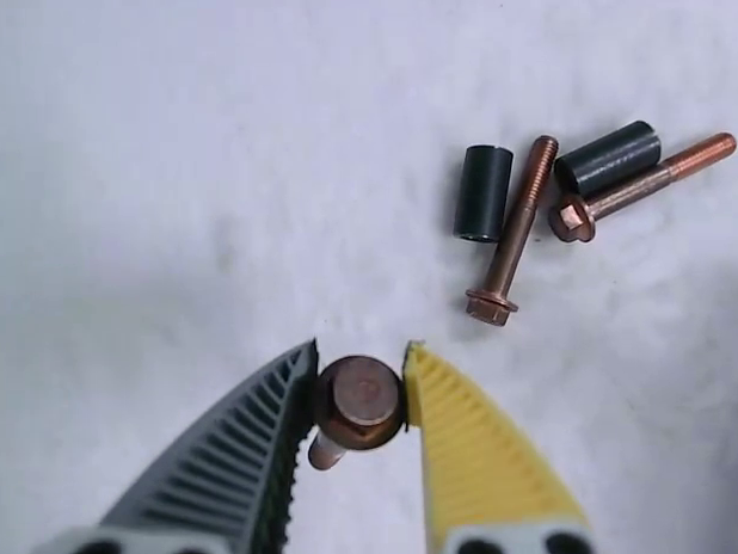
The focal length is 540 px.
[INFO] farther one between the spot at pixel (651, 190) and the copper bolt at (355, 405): the spot at pixel (651, 190)
